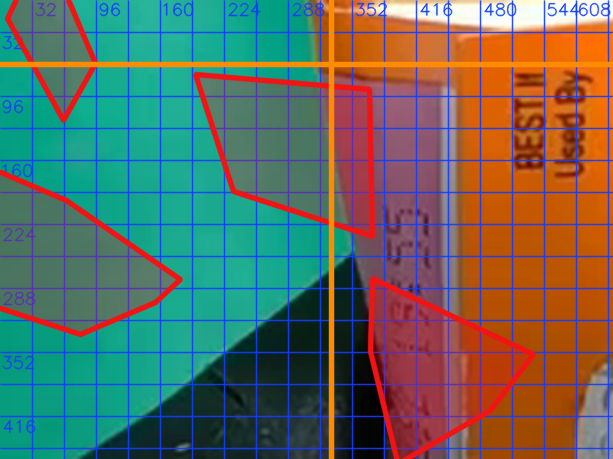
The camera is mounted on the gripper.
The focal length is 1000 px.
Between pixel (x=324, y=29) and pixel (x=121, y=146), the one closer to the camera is pixel (x=324, y=29).
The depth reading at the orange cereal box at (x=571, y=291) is 2.8 inches.
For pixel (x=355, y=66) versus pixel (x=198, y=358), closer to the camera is pixel (x=355, y=66).
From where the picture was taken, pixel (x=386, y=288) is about 3.1 inches away.
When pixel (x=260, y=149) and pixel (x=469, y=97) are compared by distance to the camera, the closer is pixel (x=469, y=97).
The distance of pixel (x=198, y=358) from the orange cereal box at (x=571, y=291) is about 12.6 inches.
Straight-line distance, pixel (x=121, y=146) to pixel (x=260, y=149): 2.1 inches.
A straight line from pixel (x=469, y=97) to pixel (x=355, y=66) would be 0.3 inches long.
